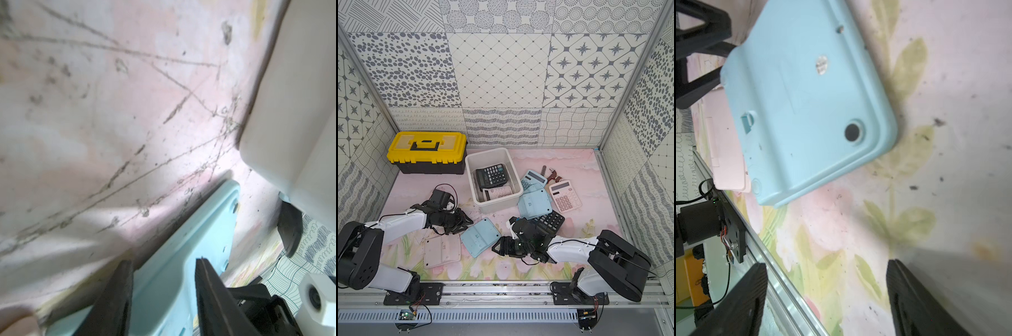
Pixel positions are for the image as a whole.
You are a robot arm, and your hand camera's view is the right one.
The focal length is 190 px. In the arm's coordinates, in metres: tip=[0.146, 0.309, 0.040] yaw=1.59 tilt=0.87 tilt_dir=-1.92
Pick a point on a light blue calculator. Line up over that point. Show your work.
Light blue calculator: at (809, 109)
Going straight down, the gripper lands at: (864, 245)
Error right in the picture: about -0.025 m
Error up in the picture: about 0.075 m
Picture right, in the arm's axes = (cos(yaw), sin(yaw)) = (cos(1.59), sin(1.59)) = (-0.019, 1.000)
Picture up, in the arm's axes = (-sin(yaw), cos(yaw)) = (-1.000, -0.019)
Move = error right * picture right + error up * picture up = -0.025 * (-0.019, 1.000) + 0.075 * (-1.000, -0.019) = (-0.075, -0.026) m
Target = tip + move = (0.146, 0.309) + (-0.075, -0.026) = (0.071, 0.283) m
Distance to move = sqrt((-0.075)^2 + (-0.026)^2) = 0.079 m
Lined up before the move (within 0.02 m)? 0.079 >= 0.02, so no
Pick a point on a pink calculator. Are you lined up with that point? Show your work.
Pink calculator: at (726, 145)
Going straight down, the gripper lands at: (864, 245)
Error right in the picture: about -0.179 m
Error up in the picture: about 0.045 m
Picture right, in the arm's axes = (cos(yaw), sin(yaw)) = (cos(1.59), sin(1.59)) = (-0.019, 1.000)
Picture up, in the arm's axes = (-sin(yaw), cos(yaw)) = (-1.000, -0.019)
Move = error right * picture right + error up * picture up = -0.179 * (-0.019, 1.000) + 0.045 * (-1.000, -0.019) = (-0.042, -0.180) m
Target = tip + move = (0.146, 0.309) + (-0.042, -0.180) = (0.104, 0.129) m
Distance to move = sqrt((-0.042)^2 + (-0.180)^2) = 0.185 m
Lined up (within 0.02 m)? 0.185 >= 0.02, so no
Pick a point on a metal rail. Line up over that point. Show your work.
Metal rail: at (785, 290)
Going straight down, the gripper lands at: (864, 245)
Error right in the picture: about -0.107 m
Error up in the picture: about -0.106 m
Picture right, in the arm's axes = (cos(yaw), sin(yaw)) = (cos(1.59), sin(1.59)) = (-0.019, 1.000)
Picture up, in the arm's axes = (-sin(yaw), cos(yaw)) = (-1.000, -0.019)
Move = error right * picture right + error up * picture up = -0.107 * (-0.019, 1.000) + (-0.106) * (-1.000, -0.019) = (0.108, -0.105) m
Target = tip + move = (0.146, 0.309) + (0.108, -0.105) = (0.254, 0.204) m
Distance to move = sqrt(0.108^2 + (-0.105)^2) = 0.151 m
Lined up before the move (within 0.02 m)? 0.151 >= 0.02, so no
